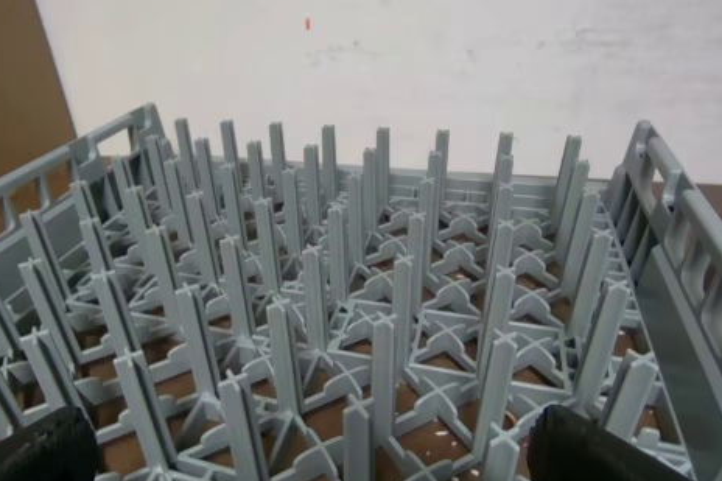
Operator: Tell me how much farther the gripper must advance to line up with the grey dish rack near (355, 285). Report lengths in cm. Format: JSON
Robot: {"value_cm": 27.4}
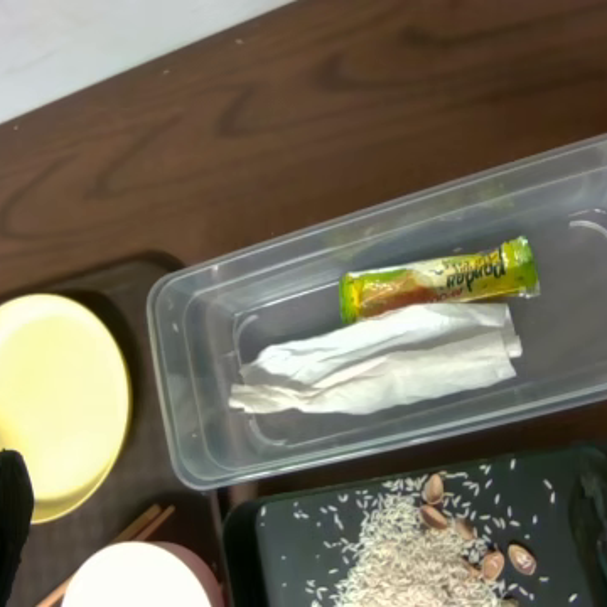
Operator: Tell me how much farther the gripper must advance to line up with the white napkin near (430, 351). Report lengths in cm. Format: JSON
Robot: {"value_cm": 24.1}
